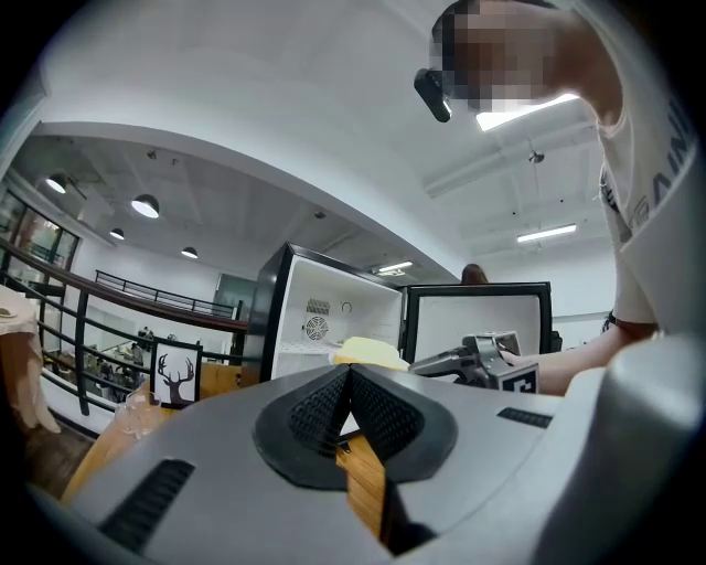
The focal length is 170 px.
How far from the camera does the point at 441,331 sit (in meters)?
0.428

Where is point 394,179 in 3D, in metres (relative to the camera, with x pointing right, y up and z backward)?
(0.641, 1.473, -2.106)

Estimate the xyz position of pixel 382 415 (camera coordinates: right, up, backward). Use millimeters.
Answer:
(17, -69, -72)

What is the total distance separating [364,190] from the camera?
169.7 cm

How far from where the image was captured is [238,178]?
6.912ft

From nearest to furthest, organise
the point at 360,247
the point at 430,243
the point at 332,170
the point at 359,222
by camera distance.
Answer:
1. the point at 332,170
2. the point at 359,222
3. the point at 430,243
4. the point at 360,247

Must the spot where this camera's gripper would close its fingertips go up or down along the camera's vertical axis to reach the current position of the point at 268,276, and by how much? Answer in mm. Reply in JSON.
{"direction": "up", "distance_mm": 68}

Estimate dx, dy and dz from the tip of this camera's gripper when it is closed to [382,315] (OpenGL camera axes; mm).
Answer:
(107, -60, -459)

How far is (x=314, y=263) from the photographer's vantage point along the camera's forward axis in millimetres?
351

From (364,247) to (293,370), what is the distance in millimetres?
3786

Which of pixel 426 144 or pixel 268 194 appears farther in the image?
pixel 268 194

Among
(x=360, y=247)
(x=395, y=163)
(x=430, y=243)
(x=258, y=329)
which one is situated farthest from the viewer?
(x=360, y=247)

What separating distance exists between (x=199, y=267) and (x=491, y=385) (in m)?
6.632

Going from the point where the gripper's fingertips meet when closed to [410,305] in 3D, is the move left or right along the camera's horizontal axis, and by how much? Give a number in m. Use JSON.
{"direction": "right", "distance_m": 0.183}

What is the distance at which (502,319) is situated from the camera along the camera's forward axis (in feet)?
1.108

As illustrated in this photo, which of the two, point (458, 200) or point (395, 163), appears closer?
point (395, 163)

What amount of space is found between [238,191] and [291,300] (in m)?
3.029

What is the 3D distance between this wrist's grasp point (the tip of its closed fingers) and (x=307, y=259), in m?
0.270

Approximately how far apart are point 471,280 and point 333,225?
2.756 meters

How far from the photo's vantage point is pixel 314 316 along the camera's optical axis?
1.835 feet

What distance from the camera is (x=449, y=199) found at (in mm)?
2649

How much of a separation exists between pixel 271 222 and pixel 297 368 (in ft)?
11.501

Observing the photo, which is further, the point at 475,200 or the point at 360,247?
the point at 360,247

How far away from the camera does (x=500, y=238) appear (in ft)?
10.539

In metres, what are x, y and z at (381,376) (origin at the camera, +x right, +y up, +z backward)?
(0.018, -0.053, -0.085)

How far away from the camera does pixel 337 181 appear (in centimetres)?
147.3

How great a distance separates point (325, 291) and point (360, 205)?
4.332ft
